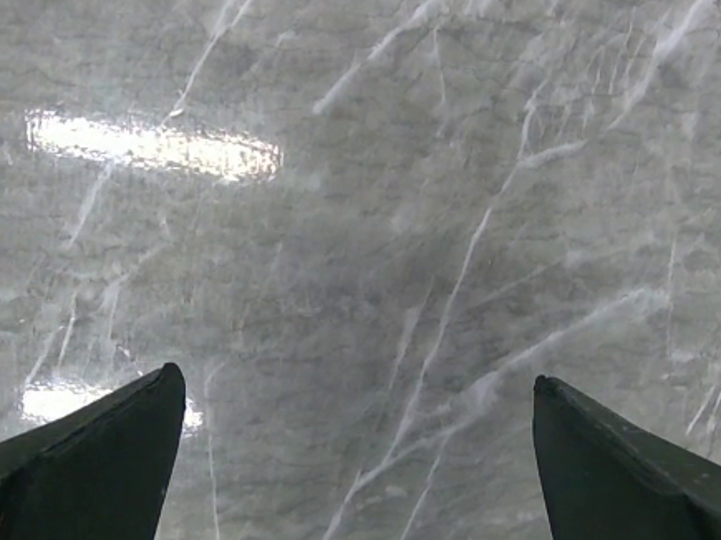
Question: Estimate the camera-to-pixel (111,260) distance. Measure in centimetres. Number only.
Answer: 24.3

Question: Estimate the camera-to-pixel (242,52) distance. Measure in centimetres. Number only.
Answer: 24.3

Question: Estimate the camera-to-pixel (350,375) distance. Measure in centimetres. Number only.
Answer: 25.9

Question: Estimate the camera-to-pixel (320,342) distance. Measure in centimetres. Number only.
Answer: 25.6

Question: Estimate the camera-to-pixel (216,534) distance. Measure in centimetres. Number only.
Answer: 25.6

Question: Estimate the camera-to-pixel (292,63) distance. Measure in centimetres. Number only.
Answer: 24.6

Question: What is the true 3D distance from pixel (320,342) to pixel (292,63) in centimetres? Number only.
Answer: 10.6

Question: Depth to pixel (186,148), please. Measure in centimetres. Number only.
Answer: 24.3

